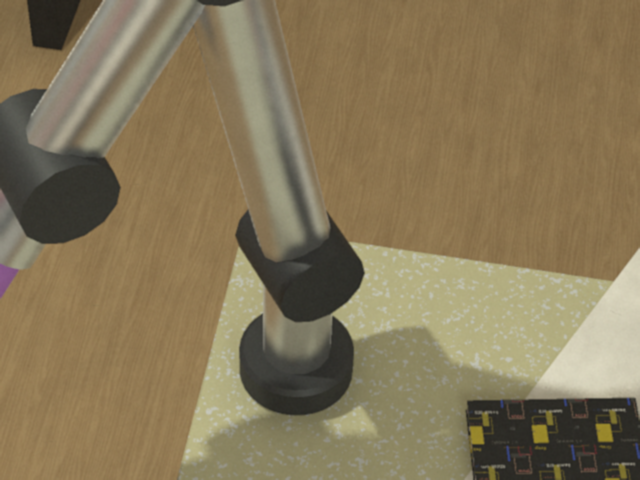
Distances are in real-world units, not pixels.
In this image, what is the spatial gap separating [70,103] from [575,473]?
54.9 centimetres

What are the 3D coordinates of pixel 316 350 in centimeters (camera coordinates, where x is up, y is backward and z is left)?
(-9.1, -151.3, 0.3)

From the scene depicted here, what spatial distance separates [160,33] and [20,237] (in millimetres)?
192

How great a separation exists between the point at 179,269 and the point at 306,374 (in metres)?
0.973

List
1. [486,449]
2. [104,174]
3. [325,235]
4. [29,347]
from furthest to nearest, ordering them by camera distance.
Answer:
[29,347], [486,449], [325,235], [104,174]

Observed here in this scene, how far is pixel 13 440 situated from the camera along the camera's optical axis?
7.535ft

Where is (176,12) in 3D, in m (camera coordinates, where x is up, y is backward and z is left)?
(0.145, -1.162, 0.091)

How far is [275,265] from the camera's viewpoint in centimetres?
141.9

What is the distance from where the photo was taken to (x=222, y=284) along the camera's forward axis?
2.468 metres

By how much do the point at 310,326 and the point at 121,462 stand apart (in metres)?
0.858

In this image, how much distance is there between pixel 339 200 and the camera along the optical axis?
101.25 inches

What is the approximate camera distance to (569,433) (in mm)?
1522

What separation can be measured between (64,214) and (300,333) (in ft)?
0.973

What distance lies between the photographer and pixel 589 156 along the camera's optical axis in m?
2.640

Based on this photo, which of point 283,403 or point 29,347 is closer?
point 283,403

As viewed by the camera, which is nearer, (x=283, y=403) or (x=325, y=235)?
(x=325, y=235)

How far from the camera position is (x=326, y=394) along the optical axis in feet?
5.017

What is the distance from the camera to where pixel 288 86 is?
126.7cm

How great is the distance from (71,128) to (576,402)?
1.783 ft

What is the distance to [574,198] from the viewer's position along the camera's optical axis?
8.486ft

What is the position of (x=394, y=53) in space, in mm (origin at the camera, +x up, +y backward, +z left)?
(282, -2766, -113)

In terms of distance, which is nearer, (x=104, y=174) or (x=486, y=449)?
(x=104, y=174)

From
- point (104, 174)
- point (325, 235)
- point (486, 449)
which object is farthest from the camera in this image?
point (486, 449)
